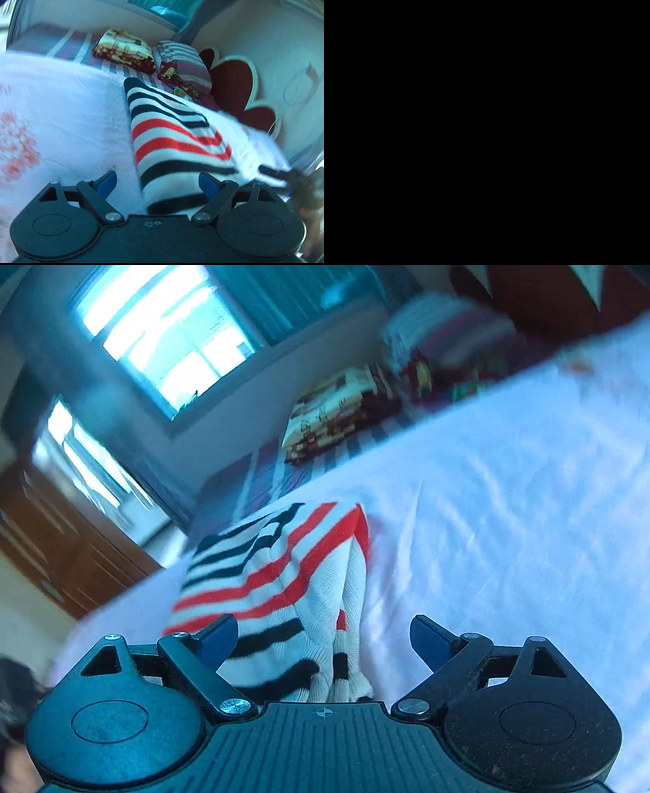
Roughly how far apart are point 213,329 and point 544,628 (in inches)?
80.98

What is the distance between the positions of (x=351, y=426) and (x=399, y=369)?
37.8cm

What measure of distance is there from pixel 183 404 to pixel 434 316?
1628mm

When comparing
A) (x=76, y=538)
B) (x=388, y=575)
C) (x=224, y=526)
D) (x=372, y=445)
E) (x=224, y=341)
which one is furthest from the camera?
(x=76, y=538)

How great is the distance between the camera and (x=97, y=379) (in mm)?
1298

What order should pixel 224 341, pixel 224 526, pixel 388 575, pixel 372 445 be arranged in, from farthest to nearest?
pixel 224 341
pixel 224 526
pixel 372 445
pixel 388 575

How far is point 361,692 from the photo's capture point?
0.551 feet

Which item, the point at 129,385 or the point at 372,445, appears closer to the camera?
the point at 372,445

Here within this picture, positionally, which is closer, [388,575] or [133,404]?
[388,575]

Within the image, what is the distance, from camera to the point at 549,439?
21.6 cm

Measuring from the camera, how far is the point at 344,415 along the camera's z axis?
1.030 meters

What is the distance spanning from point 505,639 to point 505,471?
15.3 cm

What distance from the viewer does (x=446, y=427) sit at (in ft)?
1.048

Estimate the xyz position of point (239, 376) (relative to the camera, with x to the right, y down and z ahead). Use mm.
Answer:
(-495, -991, 1514)

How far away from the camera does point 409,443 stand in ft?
1.106

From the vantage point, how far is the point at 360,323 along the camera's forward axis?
4.373ft

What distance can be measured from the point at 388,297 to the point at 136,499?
363.4 centimetres

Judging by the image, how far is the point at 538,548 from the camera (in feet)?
0.546

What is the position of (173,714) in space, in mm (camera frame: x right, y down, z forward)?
(-30, 34, 48)

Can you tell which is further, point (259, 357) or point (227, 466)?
point (227, 466)

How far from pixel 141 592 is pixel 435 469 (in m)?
0.558

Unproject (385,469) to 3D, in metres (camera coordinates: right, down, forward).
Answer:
(0.069, -0.085, 0.328)

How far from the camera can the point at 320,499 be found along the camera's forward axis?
14.17 inches
